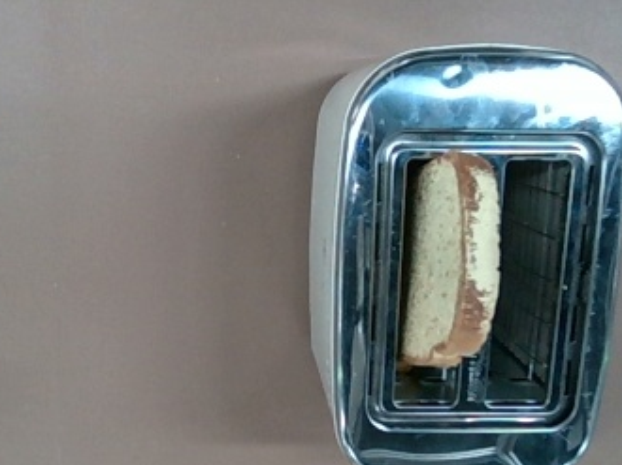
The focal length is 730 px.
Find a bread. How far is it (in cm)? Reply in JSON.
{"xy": [451, 294], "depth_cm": 34.6}
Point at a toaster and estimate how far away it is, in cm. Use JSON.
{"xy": [504, 418], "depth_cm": 41.3}
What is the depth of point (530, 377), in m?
0.44
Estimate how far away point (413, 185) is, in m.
0.40
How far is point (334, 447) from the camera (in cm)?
60.9
